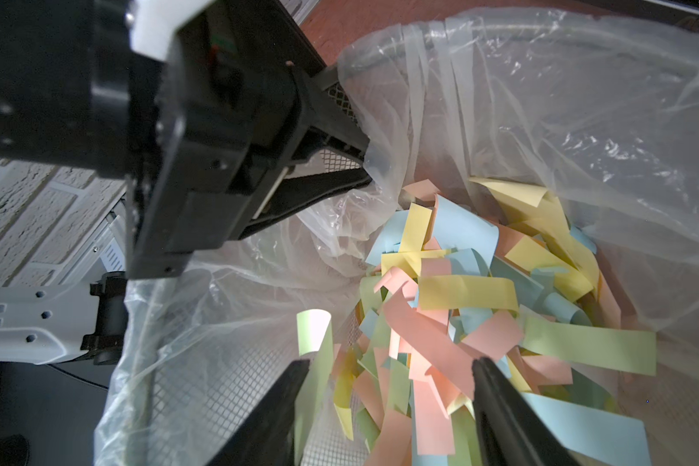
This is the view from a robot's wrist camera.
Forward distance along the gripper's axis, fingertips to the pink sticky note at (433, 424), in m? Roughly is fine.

Approx. 0.03m.

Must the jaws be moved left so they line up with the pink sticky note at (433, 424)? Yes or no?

No

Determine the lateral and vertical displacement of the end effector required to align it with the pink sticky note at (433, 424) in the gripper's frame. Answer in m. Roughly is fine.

Right by 0.02m, down by 0.07m.

